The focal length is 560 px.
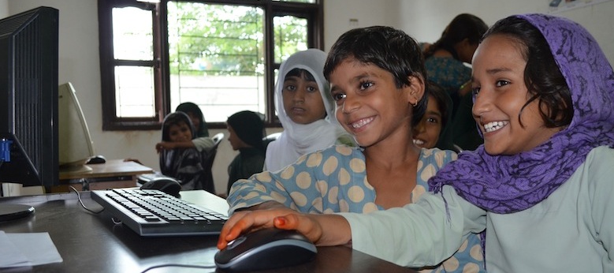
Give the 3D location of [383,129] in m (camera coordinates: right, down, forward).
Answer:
(0.17, -0.02, 1.27)

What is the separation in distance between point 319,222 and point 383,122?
49 cm

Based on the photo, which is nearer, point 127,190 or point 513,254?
point 513,254

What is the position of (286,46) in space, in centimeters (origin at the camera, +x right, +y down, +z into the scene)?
(-24, -105, 657)

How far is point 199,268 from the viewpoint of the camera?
68 cm

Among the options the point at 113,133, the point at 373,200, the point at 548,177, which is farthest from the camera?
the point at 113,133

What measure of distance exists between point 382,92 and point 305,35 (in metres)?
5.56

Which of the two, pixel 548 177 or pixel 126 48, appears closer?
pixel 548 177

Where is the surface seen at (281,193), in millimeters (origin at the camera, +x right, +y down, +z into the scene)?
(-54, 123, 1204)

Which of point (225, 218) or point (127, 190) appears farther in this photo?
point (127, 190)

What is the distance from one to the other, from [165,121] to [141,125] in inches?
61.5

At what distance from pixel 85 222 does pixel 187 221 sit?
0.99ft

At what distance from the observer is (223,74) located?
6.39m

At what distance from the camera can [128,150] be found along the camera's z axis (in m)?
5.94

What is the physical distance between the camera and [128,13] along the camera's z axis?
5.93 m

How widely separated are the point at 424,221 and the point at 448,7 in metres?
5.22

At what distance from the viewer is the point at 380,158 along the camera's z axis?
4.26 feet

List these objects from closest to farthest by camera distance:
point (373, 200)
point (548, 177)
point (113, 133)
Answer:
point (548, 177) → point (373, 200) → point (113, 133)

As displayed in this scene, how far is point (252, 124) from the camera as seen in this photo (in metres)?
3.93

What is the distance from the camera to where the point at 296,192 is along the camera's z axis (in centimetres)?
125

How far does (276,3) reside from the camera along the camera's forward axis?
6.41m

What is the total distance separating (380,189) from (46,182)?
713 mm

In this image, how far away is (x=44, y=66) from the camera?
1144mm
